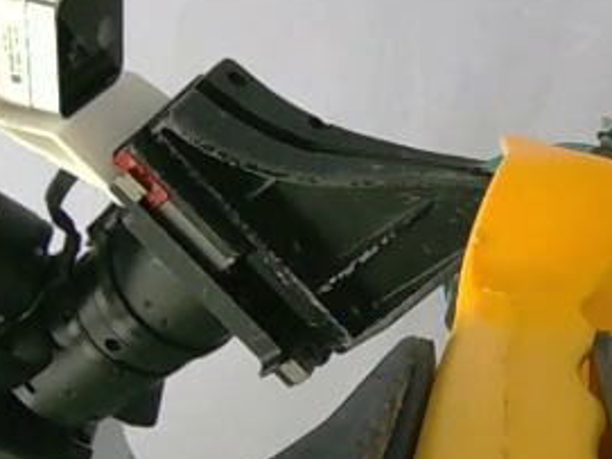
Range to the spot at x=14, y=299?
Answer: about 38.6 cm
Work out how far the spot at x=193, y=310 is from the camera's viewpoint.
Answer: about 35.3 cm
Which is nearer in depth, the spot at x=77, y=120 or the spot at x=427, y=141?
Answer: the spot at x=77, y=120
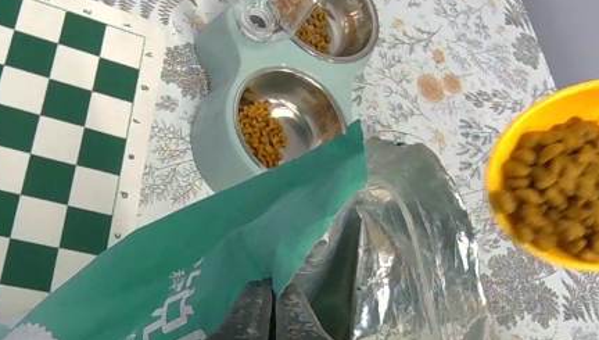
Range to the spot at x=248, y=250?
Answer: about 16.0 cm
Work out how far the spot at x=436, y=149 is from the camera's viewpoint.
Answer: about 71.3 cm
Which is nearer in depth, the spot at x=221, y=153 or the spot at x=566, y=319?
Answer: the spot at x=221, y=153
